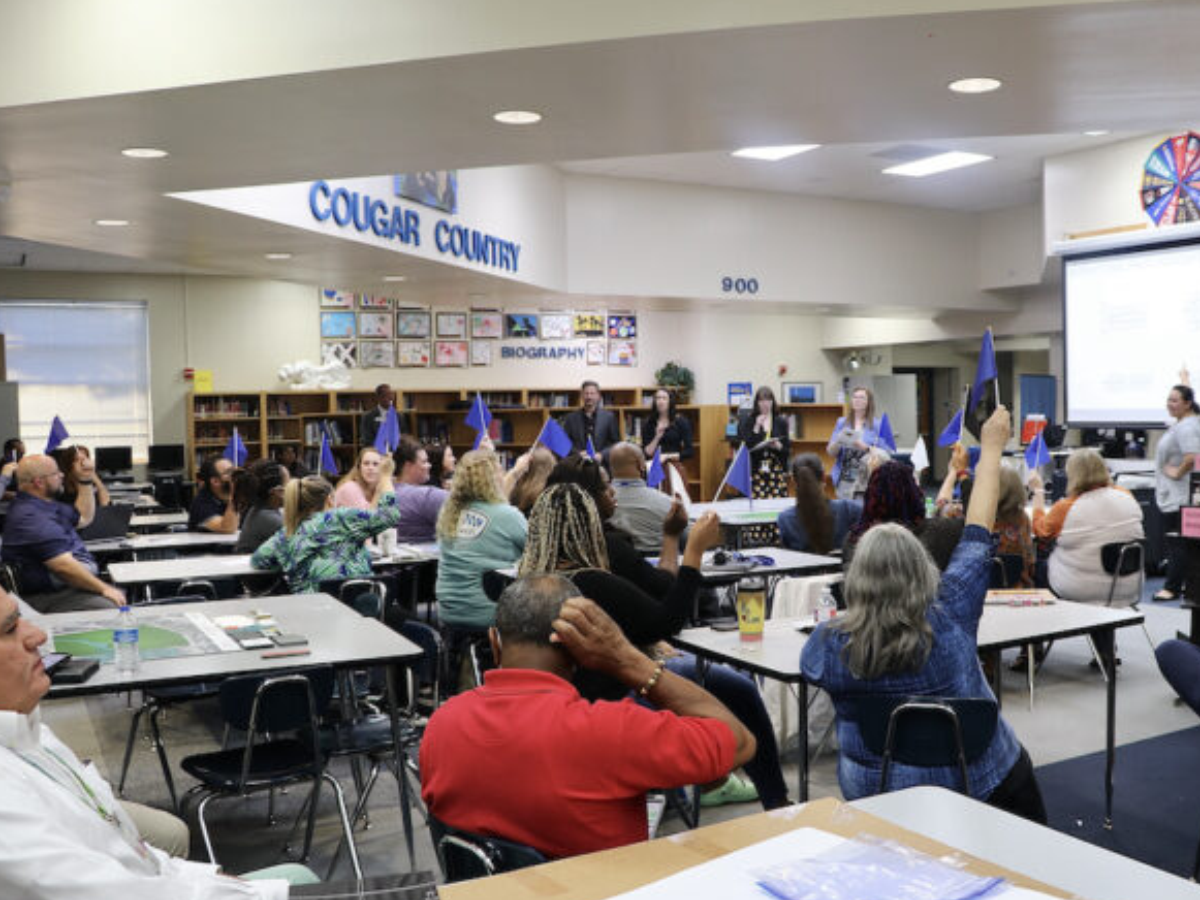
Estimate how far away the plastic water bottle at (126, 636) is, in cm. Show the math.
Endpoints: (126, 605), (126, 674)
True size ≈ 22.8 cm
Size in the image = 674 - 605 = 69 px
Focal length ≈ 1140 px
Depth = focal length × true size / size in the image = 1140 × 22.8 / 69 = 376.7 cm
